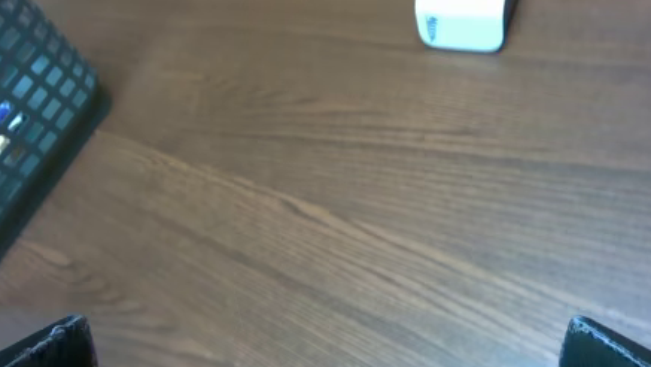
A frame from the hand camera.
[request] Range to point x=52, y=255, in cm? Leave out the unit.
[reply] 58.8
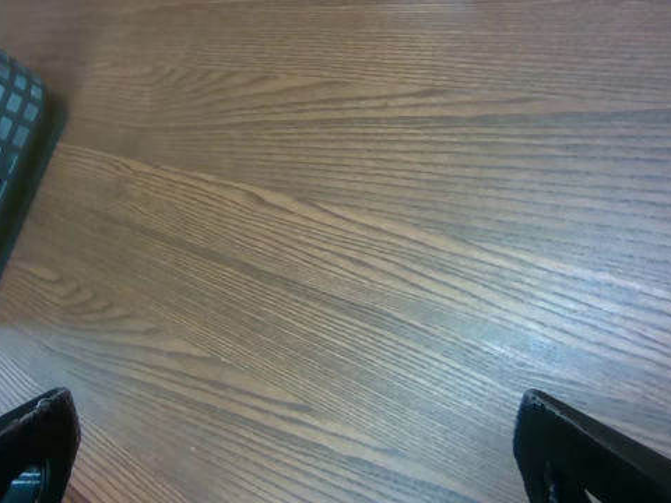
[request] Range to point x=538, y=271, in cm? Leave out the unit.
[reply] 32.7
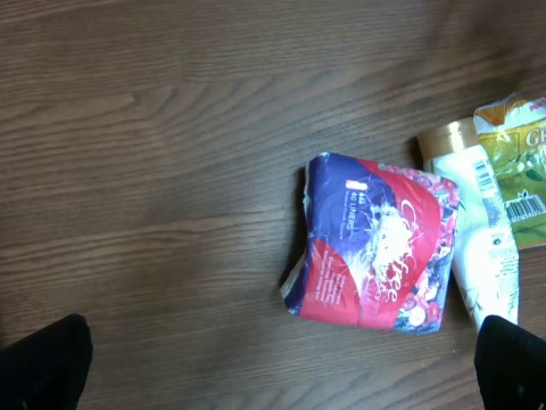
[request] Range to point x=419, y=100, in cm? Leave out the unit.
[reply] 35.8
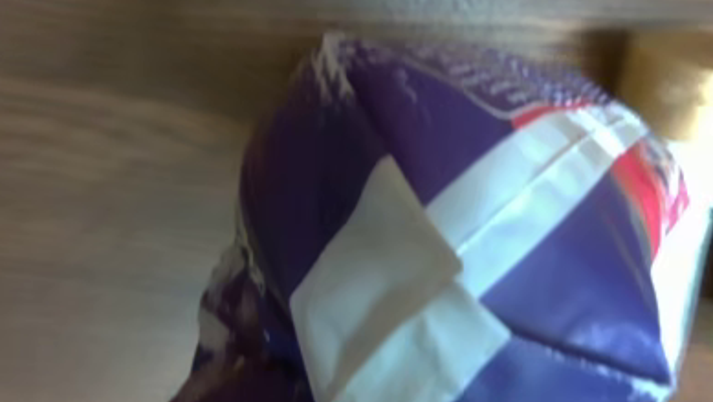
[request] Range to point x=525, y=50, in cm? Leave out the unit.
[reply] 22.7
